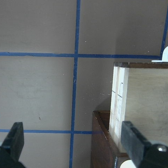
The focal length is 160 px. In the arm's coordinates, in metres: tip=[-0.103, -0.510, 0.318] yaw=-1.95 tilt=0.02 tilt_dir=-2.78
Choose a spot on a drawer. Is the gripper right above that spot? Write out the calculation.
Drawer: pixel (140, 98)
Where the gripper would land: (65, 72)
Offset right in the image ≈ 0.157 m
Offset up in the image ≈ -0.038 m
Image right, in the arm's axes = (cos(yaw), sin(yaw)) = (cos(-1.95), sin(-1.95)) = (-0.370, -0.929)
Image up, in the arm's axes = (-sin(yaw), cos(yaw)) = (0.929, -0.370)
Move = offset right × image right + offset up × image up = 0.157 × (-0.370, -0.929) + (-0.038) × (0.929, -0.370) = (-0.093, -0.132) m
Goal = tip + move = (-0.103, -0.510) + (-0.093, -0.132) = (-0.196, -0.642) m
Length of the move = √((-0.093)² + (-0.132)²) = 0.161 m
Lined up (within 0.02 m)? 0.161 ≥ 0.02, so no
